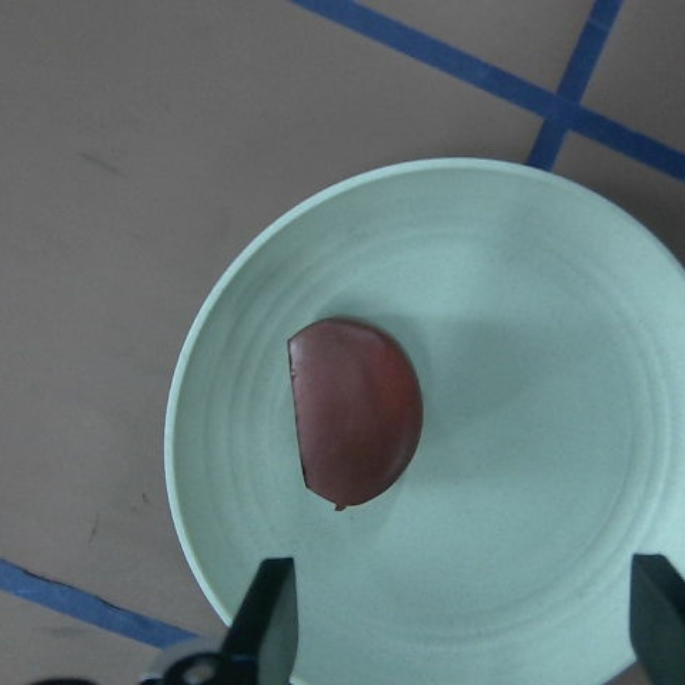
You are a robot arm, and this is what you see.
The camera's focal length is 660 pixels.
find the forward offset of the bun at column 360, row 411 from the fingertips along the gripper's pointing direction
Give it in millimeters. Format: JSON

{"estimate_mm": 65}

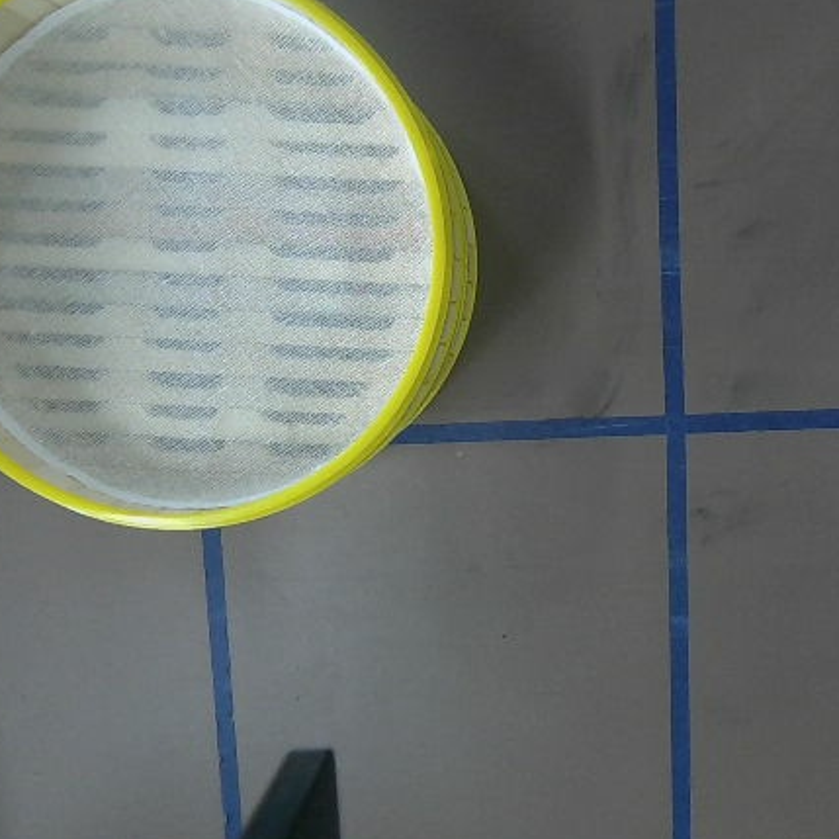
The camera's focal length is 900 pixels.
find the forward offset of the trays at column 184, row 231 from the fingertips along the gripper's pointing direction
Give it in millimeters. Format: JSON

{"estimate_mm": 221}

